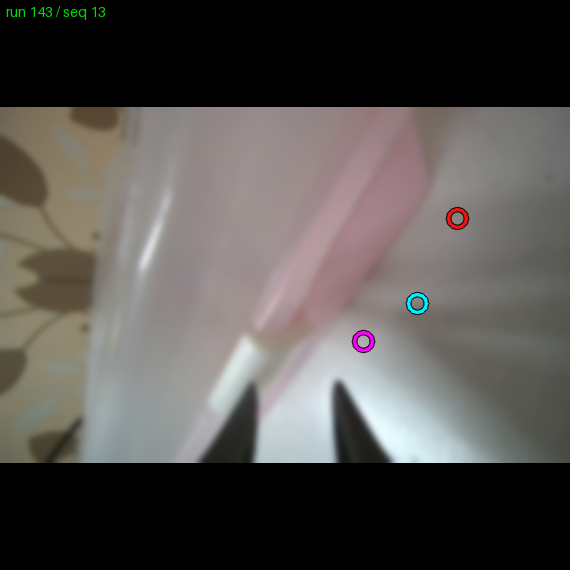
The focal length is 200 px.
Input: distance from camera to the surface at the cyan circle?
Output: ~112 millimeters
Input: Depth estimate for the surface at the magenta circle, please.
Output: ~132 millimeters
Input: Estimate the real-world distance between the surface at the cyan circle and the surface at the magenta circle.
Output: ~40 millimeters
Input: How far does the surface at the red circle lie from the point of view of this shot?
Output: ~102 millimeters
